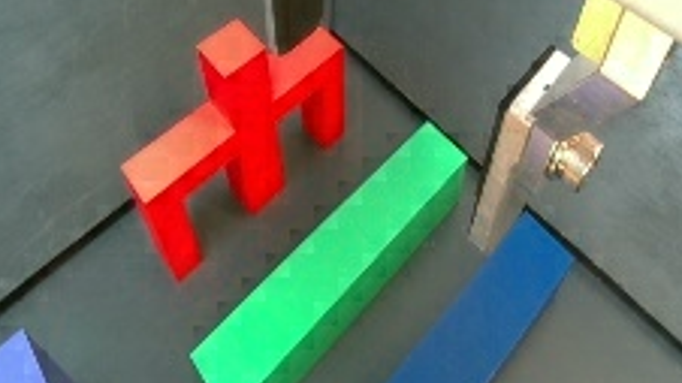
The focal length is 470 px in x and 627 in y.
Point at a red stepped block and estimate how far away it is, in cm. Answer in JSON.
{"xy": [251, 88], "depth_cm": 28.8}
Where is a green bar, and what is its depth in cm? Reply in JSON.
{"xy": [282, 330], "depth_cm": 26.5}
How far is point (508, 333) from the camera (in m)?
0.264
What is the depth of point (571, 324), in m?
0.309
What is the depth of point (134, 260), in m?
0.329
